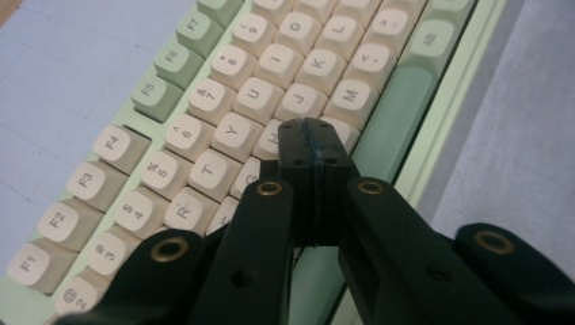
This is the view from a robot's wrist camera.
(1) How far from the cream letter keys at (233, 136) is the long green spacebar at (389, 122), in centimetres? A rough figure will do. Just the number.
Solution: 7
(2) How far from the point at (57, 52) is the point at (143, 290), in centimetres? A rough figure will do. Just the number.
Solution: 25
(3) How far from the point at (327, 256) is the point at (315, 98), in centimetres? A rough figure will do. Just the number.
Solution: 8
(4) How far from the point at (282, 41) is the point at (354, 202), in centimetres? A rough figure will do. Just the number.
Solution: 12
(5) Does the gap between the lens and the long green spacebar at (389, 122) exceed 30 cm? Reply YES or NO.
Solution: NO
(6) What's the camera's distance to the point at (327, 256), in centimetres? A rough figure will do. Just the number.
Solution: 11
